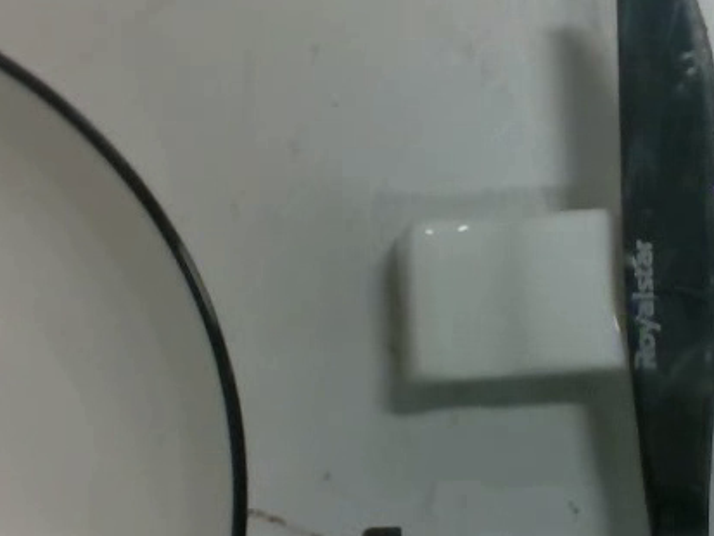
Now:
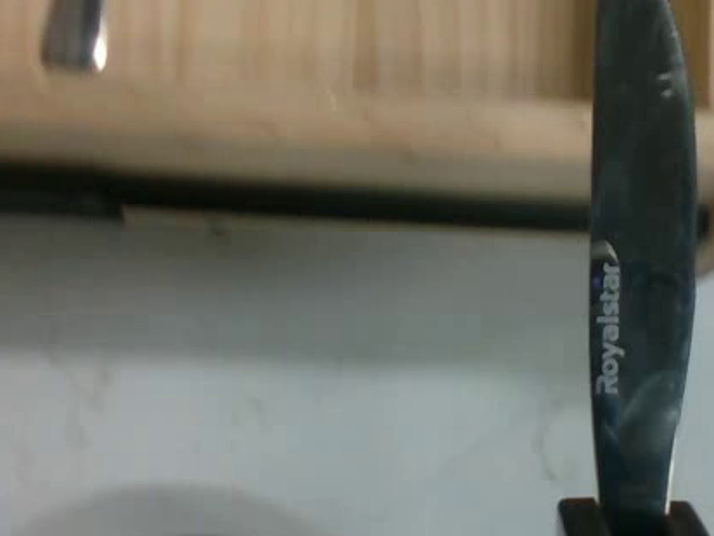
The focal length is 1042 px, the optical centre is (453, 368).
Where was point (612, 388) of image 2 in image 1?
moved
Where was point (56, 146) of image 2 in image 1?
out of view
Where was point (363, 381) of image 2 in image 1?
out of view
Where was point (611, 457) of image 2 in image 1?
moved
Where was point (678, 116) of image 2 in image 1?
moved
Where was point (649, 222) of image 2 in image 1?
moved
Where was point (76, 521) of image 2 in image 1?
out of view
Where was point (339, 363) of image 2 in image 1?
out of view
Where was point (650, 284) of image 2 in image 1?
moved
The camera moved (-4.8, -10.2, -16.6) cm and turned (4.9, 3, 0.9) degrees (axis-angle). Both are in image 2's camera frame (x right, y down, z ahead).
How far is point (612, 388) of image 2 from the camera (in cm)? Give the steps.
In image 1: it moved, so can't triangulate
Depth by eye ≈ 17.3 cm
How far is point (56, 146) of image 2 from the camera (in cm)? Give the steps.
In image 1: out of view, so can't triangulate
Depth by eye ≈ 28.9 cm
